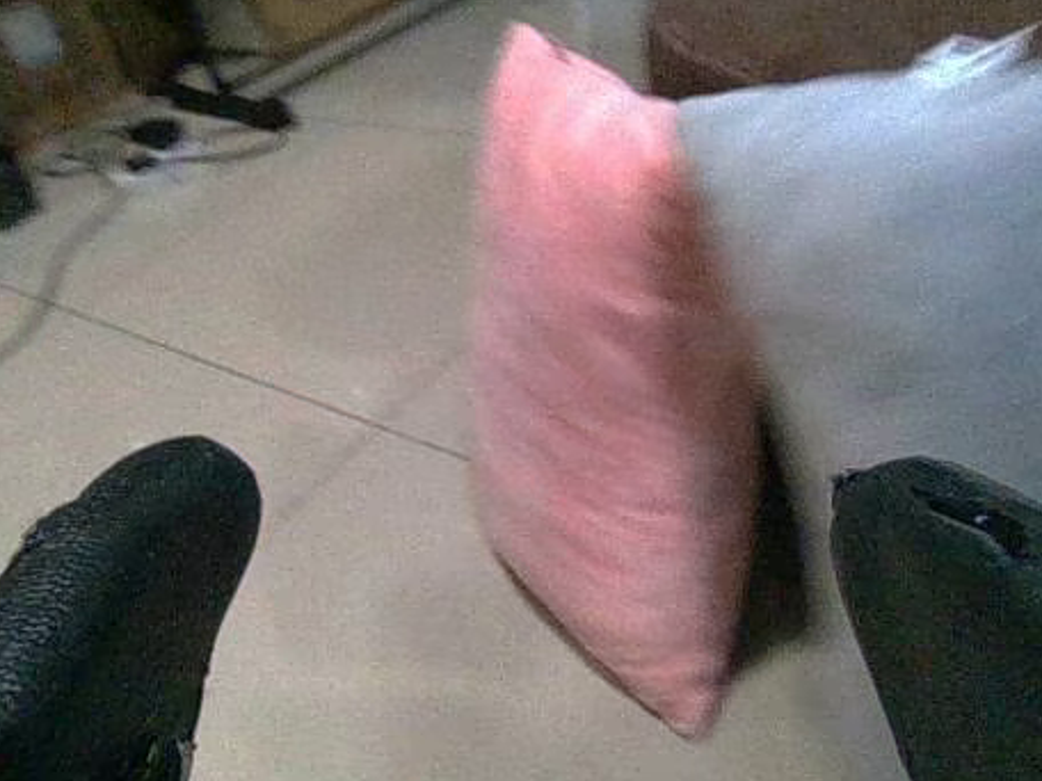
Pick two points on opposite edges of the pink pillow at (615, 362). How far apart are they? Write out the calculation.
True span ~ 36.7 cm
Edge pixels: (615, 76), (615, 679)
Span in pixels = 679 - 76 = 603 px
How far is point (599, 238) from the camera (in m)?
0.43
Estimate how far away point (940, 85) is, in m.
0.27
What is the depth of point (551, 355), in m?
0.50
